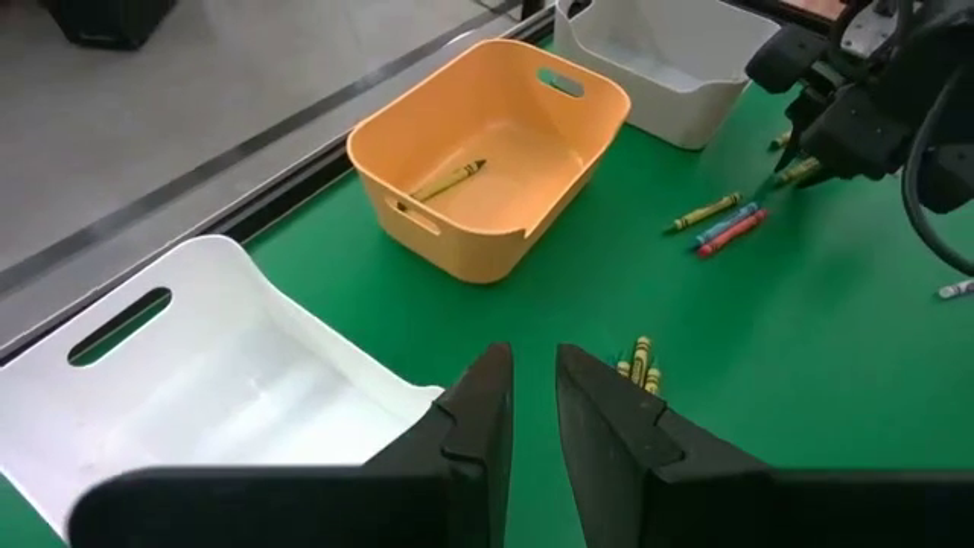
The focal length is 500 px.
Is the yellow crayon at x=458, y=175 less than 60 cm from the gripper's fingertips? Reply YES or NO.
YES
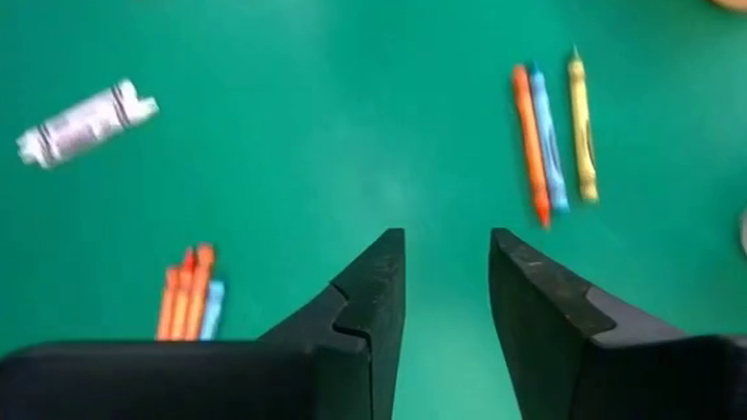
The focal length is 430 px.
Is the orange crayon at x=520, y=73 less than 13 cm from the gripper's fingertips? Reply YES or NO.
NO
